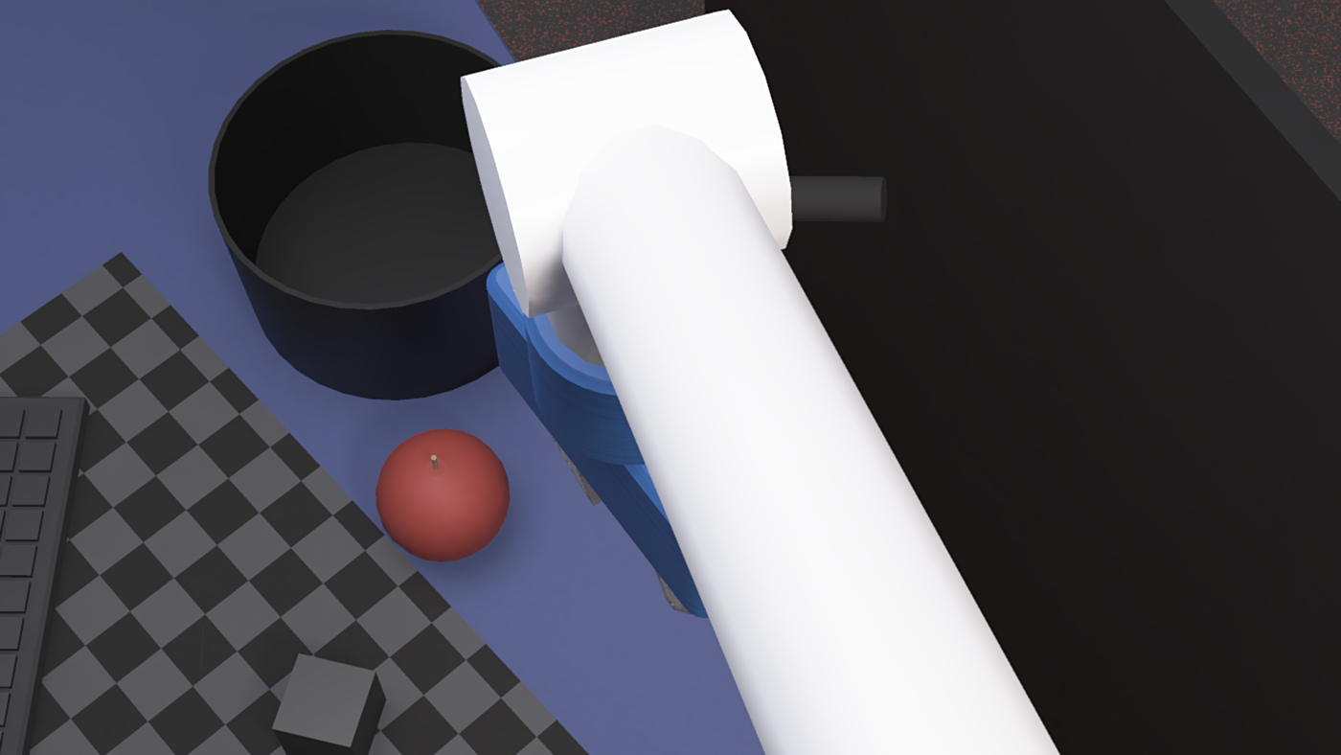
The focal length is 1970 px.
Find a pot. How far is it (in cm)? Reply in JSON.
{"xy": [386, 213], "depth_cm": 107.6}
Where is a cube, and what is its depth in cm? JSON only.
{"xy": [329, 709], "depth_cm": 90.1}
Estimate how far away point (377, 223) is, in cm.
107.3
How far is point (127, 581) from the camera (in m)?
0.974
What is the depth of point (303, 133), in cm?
106.0
